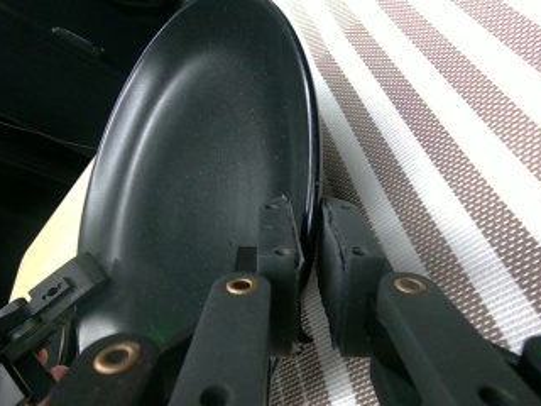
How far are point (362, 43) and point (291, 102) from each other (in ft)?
0.273

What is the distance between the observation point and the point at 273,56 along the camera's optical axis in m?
0.166

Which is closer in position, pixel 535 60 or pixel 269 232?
pixel 269 232

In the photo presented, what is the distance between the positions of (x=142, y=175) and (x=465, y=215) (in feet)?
0.647

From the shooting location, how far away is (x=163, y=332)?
7.21 inches

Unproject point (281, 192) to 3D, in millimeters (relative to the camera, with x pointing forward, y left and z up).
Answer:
(151, -5, 5)

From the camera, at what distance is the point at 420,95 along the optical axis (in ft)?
0.528

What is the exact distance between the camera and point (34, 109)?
1559 mm

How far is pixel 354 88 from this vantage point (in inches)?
7.61

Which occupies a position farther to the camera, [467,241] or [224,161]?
[224,161]

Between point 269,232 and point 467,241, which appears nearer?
point 269,232

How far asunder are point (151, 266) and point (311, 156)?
0.479 ft

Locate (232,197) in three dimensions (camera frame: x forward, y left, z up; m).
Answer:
(0.185, 0.019, 0.003)

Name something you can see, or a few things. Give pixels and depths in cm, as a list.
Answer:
- mat [491,127]: 13.3 cm

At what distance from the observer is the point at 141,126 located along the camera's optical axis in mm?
255

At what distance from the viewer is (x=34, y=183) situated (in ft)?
5.135

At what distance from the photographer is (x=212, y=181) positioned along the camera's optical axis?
0.202 metres

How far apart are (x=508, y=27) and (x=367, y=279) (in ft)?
0.425
